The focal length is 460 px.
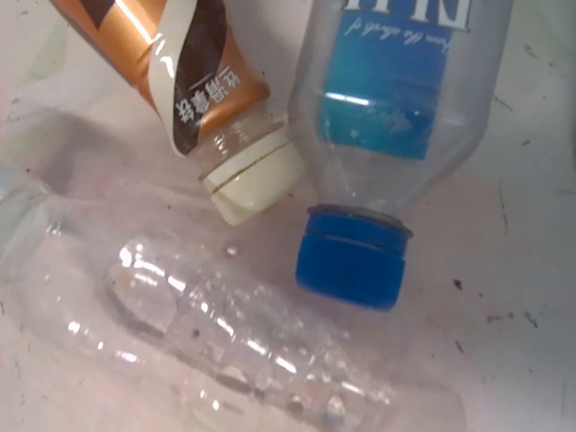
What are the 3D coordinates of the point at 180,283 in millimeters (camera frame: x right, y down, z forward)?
(-40, 24, 168)

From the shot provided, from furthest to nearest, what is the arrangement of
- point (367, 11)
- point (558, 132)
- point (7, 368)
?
point (558, 132) > point (7, 368) > point (367, 11)

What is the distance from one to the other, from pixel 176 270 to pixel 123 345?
3.2 centimetres

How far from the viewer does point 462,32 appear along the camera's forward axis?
127 mm

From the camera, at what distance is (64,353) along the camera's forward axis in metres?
0.16

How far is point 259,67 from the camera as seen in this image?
0.591 feet

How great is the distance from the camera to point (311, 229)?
0.14 m

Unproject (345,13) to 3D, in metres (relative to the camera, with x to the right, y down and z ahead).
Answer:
(0.015, -0.051, 0.128)

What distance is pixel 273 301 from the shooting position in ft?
0.55

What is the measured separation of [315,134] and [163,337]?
0.289 ft

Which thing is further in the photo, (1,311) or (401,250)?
(1,311)

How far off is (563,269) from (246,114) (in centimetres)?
12.3

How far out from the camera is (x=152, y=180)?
172 millimetres

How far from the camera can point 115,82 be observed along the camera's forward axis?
17.6 centimetres

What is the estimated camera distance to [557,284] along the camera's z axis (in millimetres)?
175

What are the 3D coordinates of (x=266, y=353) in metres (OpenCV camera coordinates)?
(-0.009, 0.046, 0.167)

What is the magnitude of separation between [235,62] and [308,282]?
0.07 m

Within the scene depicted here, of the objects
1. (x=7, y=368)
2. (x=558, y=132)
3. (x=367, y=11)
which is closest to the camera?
(x=367, y=11)

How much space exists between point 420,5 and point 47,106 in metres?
0.14

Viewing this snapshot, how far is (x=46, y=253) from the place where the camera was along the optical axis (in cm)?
16.6

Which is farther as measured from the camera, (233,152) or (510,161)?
(510,161)

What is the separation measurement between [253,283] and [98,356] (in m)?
0.06
